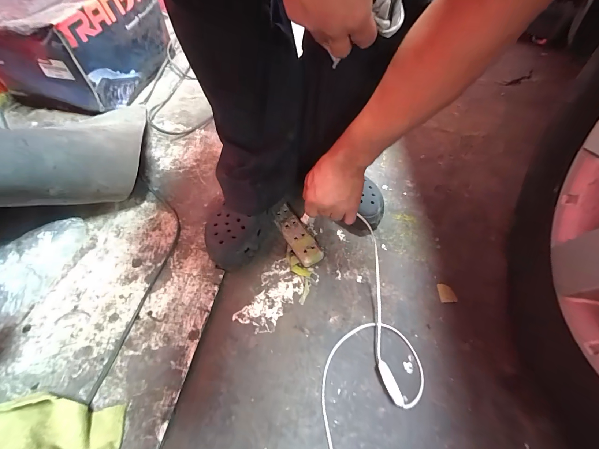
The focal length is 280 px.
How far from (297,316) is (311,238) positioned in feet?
0.482

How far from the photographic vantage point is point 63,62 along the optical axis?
2.187 feet

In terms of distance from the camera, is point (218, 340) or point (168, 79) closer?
point (218, 340)

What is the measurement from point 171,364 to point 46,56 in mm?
776

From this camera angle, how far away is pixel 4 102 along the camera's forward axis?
79.3cm

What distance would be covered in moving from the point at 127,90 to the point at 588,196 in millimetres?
1044

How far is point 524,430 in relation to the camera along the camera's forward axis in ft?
1.279

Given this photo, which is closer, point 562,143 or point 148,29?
point 562,143

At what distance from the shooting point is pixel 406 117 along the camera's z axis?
318mm

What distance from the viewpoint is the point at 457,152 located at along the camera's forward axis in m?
0.721

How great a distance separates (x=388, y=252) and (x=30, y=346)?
62.3 cm

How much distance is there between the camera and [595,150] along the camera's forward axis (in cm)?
37.9

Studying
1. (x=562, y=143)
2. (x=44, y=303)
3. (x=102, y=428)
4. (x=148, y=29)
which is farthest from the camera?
(x=148, y=29)

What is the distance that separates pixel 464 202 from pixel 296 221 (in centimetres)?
38.9

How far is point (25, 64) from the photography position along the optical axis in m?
0.687

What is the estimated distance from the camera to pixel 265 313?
482 mm

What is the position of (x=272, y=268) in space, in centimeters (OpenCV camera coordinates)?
(-5.1, 8.4, 52.9)

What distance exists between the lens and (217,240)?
487 millimetres

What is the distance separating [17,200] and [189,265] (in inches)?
10.79

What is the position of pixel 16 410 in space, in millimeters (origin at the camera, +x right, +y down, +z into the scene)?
(-358, 235, 353)

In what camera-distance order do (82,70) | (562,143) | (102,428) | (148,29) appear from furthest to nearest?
(148,29)
(82,70)
(562,143)
(102,428)

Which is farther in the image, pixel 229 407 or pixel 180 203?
pixel 180 203

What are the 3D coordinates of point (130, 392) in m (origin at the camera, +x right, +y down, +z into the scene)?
(-0.245, 0.244, 0.404)
